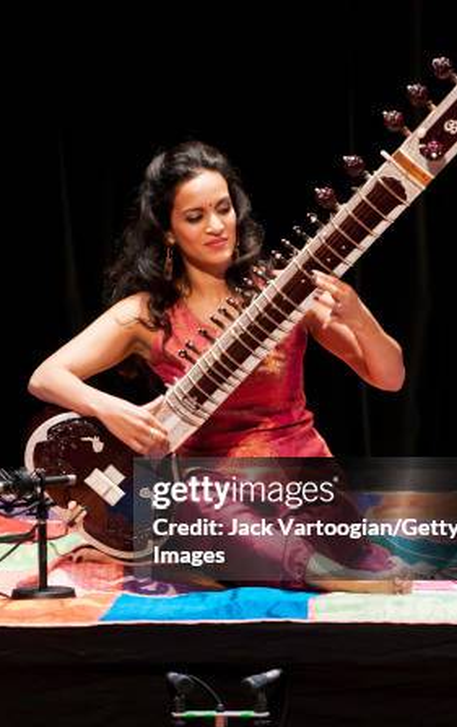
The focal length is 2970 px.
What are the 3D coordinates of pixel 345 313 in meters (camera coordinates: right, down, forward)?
(0.22, -0.10, 5.70)

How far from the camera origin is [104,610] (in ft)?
17.4

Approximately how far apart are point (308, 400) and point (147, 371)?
1.85 meters

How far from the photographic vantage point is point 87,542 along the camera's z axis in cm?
602

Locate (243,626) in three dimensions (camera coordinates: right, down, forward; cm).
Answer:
(3, 46, 513)

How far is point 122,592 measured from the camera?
223 inches

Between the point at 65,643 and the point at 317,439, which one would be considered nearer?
the point at 65,643

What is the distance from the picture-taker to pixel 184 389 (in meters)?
5.88

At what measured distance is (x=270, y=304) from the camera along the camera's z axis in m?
5.71

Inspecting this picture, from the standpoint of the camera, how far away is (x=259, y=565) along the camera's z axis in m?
5.54

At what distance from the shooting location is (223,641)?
514 centimetres

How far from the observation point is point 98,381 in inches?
322

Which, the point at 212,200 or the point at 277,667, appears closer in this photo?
the point at 277,667

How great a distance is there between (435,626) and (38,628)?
0.69 m

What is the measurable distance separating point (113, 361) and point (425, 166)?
3.71ft

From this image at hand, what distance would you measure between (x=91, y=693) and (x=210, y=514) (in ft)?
1.51

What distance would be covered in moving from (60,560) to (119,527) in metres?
0.39

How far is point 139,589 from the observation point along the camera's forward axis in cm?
567

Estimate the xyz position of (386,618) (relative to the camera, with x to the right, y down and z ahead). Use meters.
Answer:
(0.27, 0.44, 5.15)

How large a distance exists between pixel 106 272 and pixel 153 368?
1.22ft
